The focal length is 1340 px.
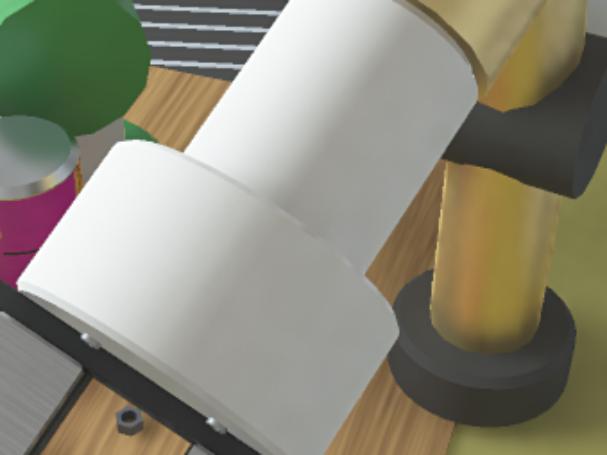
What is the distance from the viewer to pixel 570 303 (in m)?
0.752

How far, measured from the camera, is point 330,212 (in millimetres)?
300

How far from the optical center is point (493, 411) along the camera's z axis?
664mm

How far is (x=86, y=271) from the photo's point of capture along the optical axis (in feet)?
0.924

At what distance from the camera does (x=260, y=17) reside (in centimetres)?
220.1

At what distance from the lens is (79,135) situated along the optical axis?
0.708 metres

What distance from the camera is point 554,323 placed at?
68.5 centimetres

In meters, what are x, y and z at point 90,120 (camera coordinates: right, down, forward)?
(-0.113, -0.056, 0.705)

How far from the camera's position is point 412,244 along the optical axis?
2.568ft

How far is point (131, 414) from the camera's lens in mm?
670
